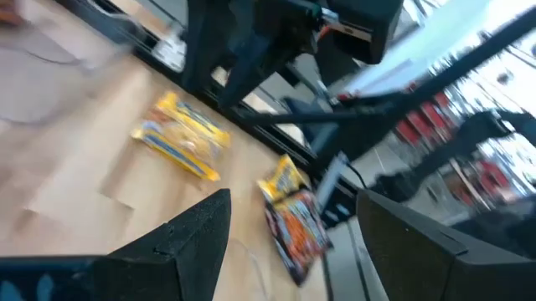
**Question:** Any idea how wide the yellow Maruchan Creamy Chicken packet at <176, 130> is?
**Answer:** Around 123 mm.

